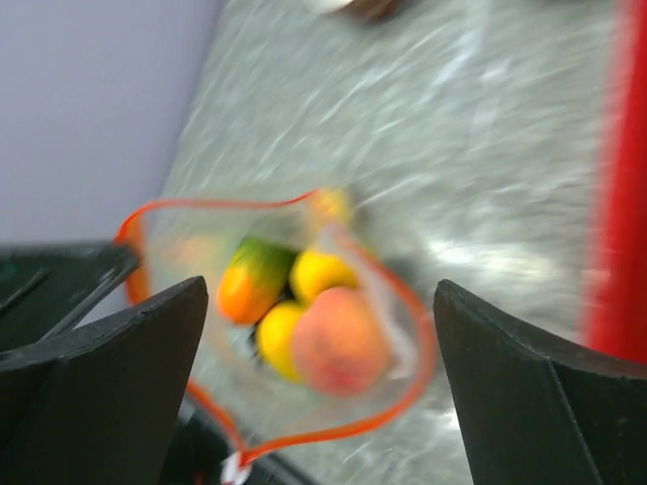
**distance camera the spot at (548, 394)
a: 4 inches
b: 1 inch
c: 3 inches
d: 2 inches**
c

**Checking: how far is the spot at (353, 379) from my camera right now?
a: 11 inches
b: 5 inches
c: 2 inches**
a

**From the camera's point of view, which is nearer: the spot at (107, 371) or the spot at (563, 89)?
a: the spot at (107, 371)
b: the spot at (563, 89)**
a

